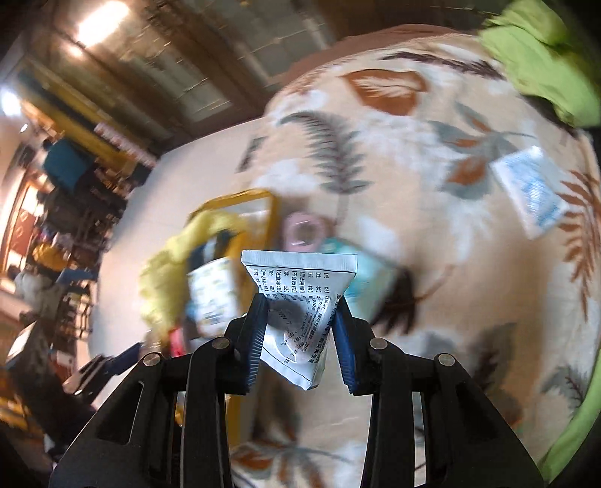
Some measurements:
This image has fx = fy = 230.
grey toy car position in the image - grey toy car not found
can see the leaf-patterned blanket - yes
